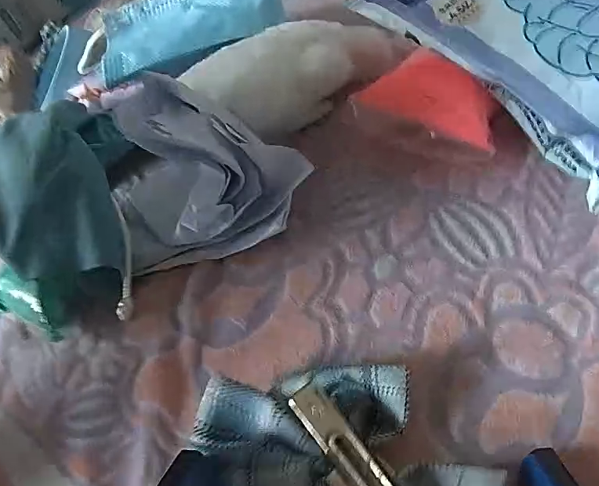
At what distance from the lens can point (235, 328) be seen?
0.154 m

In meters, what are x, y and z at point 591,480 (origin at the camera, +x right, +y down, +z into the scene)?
(0.073, 0.058, 0.095)

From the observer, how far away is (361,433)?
0.114m

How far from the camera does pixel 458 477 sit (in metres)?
0.097

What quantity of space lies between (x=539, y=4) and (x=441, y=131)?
6.1 centimetres

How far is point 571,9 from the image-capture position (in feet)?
0.441

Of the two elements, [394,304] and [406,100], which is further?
[406,100]

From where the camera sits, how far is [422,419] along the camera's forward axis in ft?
0.392

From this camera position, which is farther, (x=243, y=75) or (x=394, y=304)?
(x=243, y=75)

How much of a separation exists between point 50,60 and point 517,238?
322 millimetres

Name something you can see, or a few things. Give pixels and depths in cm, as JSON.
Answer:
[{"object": "metal clip", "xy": [350, 481], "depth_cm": 10.3}]

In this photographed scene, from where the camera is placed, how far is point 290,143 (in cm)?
20.5

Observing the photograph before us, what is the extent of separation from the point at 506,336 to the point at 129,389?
121 millimetres

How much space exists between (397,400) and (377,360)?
0.020 meters

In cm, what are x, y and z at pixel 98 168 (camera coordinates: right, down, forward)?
(-7.5, -3.0, 17.0)

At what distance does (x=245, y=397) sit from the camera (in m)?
0.121

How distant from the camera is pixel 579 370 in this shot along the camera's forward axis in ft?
0.374

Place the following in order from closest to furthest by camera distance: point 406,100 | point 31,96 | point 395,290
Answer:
point 395,290
point 406,100
point 31,96
